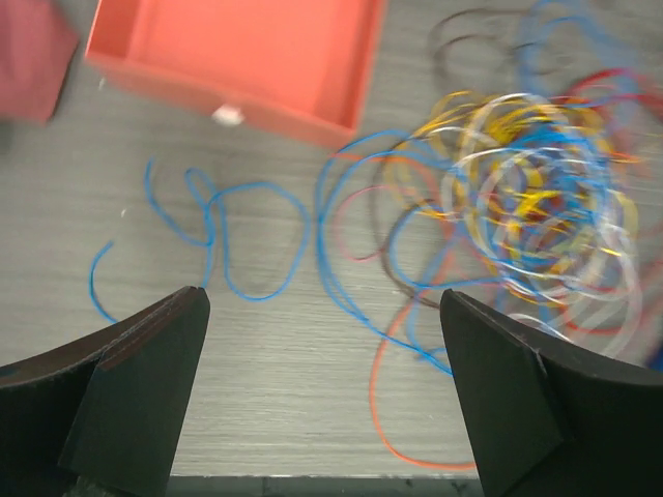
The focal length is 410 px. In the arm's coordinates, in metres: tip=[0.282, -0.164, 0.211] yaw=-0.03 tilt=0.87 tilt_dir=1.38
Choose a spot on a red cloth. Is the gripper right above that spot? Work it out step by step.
Red cloth: pixel (37, 40)
Where the gripper would land: (282, 267)
Offset right in the image ≈ -0.171 m
Offset up in the image ≈ 0.162 m
Image right, in the arm's axes = (cos(yaw), sin(yaw)) = (cos(-0.03), sin(-0.03)) = (1.000, -0.030)
Image up, in the arm's axes = (-sin(yaw), cos(yaw)) = (0.030, 1.000)
Move = offset right × image right + offset up × image up = -0.171 × (1.000, -0.030) + 0.162 × (0.030, 1.000) = (-0.166, 0.167) m
Goal = tip + move = (0.282, -0.164) + (-0.166, 0.167) = (0.116, 0.003) m
Length of the move = √((-0.166)² + 0.167²) = 0.235 m
Lined up (within 0.02 m)? 0.235 ≥ 0.02, so no
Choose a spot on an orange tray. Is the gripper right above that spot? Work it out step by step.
Orange tray: pixel (286, 62)
Where the gripper would land: (282, 267)
Offset right in the image ≈ 0.003 m
Offset up in the image ≈ 0.171 m
Image right, in the arm's axes = (cos(yaw), sin(yaw)) = (cos(-0.03), sin(-0.03)) = (1.000, -0.030)
Image up, in the arm's axes = (-sin(yaw), cos(yaw)) = (0.030, 1.000)
Move = offset right × image right + offset up × image up = 0.003 × (1.000, -0.030) + 0.171 × (0.030, 1.000) = (0.008, 0.171) m
Goal = tip + move = (0.282, -0.164) + (0.008, 0.171) = (0.290, 0.007) m
Length of the move = √(0.008² + 0.171²) = 0.171 m
Lined up (within 0.02 m)? 0.171 ≥ 0.02, so no
